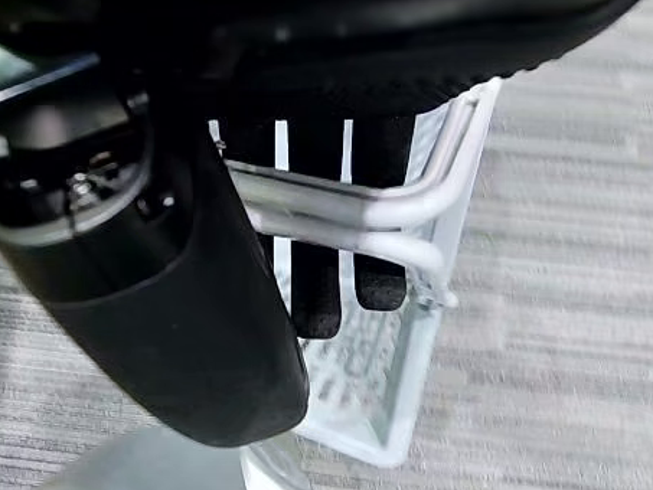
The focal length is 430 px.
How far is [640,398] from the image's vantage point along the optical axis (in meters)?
0.664

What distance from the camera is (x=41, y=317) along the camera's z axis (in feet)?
1.983

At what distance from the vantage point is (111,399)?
59.1 centimetres

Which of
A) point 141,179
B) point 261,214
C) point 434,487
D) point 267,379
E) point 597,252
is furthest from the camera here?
point 597,252

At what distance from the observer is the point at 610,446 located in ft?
2.117

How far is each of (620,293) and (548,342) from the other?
136 millimetres

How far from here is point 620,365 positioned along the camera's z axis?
2.207ft

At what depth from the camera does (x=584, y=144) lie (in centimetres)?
75.0

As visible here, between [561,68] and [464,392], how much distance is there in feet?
1.826

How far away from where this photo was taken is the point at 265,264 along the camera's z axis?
67 mm

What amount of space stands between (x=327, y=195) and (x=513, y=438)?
0.665 metres

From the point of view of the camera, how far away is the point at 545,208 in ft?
2.361

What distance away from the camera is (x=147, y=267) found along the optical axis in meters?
0.048

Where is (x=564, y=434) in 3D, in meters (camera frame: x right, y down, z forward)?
(0.331, 0.267, 0.643)

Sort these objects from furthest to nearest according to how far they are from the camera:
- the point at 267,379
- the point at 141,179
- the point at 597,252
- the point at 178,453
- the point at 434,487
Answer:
the point at 597,252 > the point at 434,487 > the point at 178,453 > the point at 267,379 > the point at 141,179

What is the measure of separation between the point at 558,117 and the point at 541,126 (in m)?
0.033

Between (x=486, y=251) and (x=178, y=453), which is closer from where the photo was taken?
(x=178, y=453)

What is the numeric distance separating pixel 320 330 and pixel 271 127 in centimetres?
6.1

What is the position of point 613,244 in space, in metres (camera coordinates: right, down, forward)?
(0.434, 0.000, 0.715)

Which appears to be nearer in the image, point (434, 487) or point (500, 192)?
point (434, 487)

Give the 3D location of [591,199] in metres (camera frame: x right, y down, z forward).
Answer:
(0.410, -0.070, 0.729)

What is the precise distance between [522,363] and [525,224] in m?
0.212

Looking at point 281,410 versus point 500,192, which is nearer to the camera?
point 281,410
